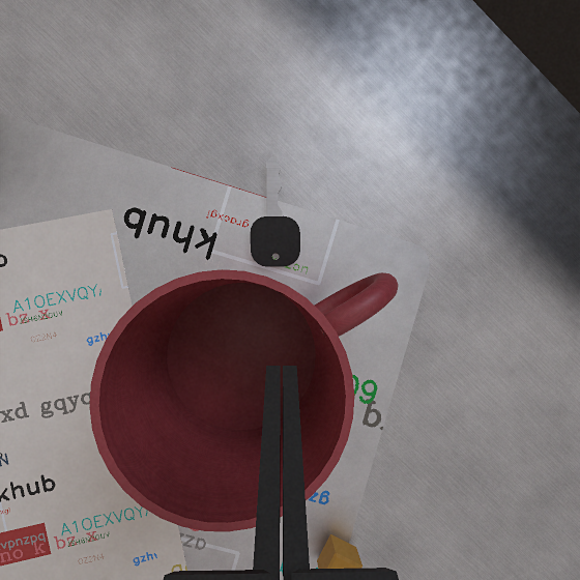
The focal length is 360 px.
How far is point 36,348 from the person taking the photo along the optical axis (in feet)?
0.635

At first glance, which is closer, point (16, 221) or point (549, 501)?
point (16, 221)

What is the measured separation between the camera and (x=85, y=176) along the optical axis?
19.5 centimetres

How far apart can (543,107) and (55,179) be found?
279 mm

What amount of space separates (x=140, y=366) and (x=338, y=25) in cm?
21.0

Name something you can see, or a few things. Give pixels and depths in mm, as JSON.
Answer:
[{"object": "block", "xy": [339, 555], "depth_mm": 188}, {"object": "mug", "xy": [211, 389], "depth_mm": 195}, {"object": "key", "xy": [274, 227], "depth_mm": 198}]

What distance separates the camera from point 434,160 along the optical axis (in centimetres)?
20.9

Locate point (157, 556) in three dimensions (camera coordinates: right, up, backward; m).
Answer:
(-0.072, -0.146, -0.198)

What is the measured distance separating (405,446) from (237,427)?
0.318ft

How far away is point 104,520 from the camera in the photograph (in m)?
0.196

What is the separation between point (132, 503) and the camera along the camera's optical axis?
0.646ft

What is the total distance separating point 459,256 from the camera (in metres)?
0.210

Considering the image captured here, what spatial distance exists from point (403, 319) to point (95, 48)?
226mm

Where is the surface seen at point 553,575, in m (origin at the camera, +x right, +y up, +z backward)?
(0.156, -0.169, -0.214)

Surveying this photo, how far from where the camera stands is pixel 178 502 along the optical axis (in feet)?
0.406

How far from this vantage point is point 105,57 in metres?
0.197
